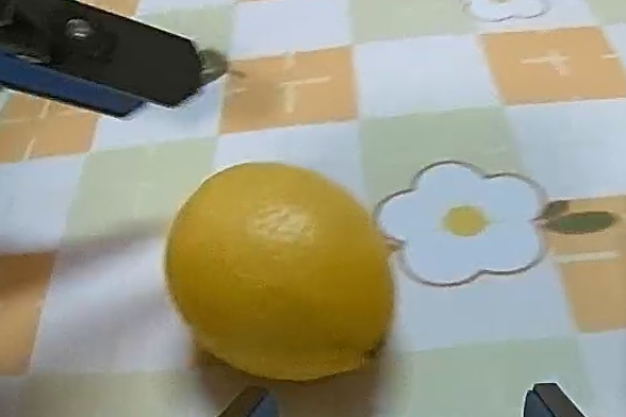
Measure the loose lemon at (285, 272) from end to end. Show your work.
Real size ≈ 5.7 cm
Edge pixels: (164, 272), (392, 272)
Size in pixels = 392 - 164 = 228 px
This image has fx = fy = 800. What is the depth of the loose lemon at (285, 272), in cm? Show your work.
Depth = focal length * real size / size in pixels = 800 * 5.7 / 228 = 20.0 cm
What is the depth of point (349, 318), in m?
0.188
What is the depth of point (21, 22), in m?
0.158
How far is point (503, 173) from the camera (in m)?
0.270
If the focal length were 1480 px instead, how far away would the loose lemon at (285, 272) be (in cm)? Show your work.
Depth = focal length * real size / size in pixels = 1480 * 5.7 / 228 = 37.0 cm
